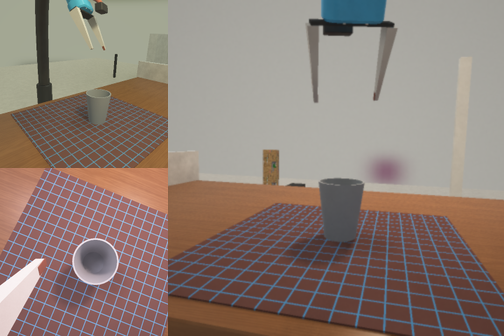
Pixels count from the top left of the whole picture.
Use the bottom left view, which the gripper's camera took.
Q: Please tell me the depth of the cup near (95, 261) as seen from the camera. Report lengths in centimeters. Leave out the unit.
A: 35.9
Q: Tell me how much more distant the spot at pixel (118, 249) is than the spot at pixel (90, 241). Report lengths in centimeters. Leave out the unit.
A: 9.8
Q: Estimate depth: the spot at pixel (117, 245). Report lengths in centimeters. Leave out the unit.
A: 36.6
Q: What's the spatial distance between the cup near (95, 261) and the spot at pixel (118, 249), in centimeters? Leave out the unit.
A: 7.1
